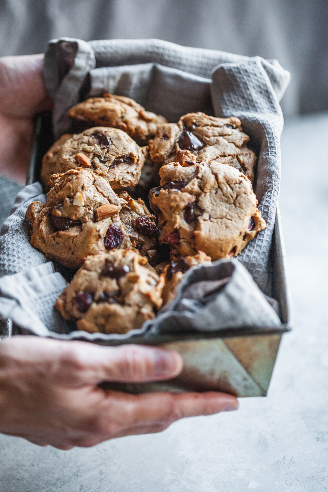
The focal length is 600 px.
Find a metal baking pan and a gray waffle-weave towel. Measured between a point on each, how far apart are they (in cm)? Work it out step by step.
Metal baking pan: at (209, 351), depth: about 29.2 cm
Gray waffle-weave towel: at (178, 97), depth: about 42.8 cm
Difference in the image plane: about 15.8 cm
Depth difference = 42.8 - 29.2 = 13.6 cm
Distance = sqrt(difference in the image plane^2 + depth difference^2) = sqrt(15.8^2 + 13.6^2) = 20.8 cm
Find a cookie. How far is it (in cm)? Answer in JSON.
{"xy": [205, 209], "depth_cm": 32.3}
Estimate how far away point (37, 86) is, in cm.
44.6
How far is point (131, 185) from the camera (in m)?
0.368
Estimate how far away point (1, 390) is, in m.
0.300
